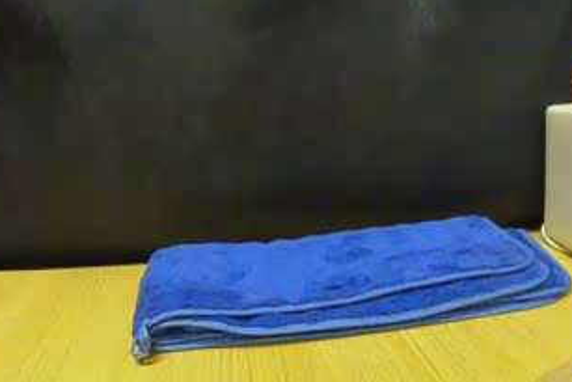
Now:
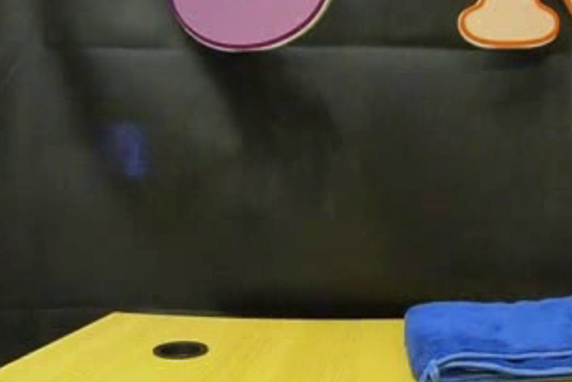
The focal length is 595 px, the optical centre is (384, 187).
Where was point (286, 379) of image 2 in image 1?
[7, 344]
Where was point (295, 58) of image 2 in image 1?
out of view
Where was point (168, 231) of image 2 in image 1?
out of view
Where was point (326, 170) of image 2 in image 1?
[59, 104]
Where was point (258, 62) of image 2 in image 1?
out of view
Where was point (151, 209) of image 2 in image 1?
out of view
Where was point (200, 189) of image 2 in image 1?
out of view
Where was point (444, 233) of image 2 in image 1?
[189, 168]
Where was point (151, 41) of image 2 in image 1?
out of view
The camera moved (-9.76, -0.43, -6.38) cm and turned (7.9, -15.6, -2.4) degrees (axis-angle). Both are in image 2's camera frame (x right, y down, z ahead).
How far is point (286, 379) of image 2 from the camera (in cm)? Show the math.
In image 1: (7, 344)
Lens distortion: too large to triangulate
Depth by eye ~ 45.0 cm
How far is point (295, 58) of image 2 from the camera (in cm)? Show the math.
In image 1: out of view, so can't triangulate
Depth by eye ~ 63.5 cm
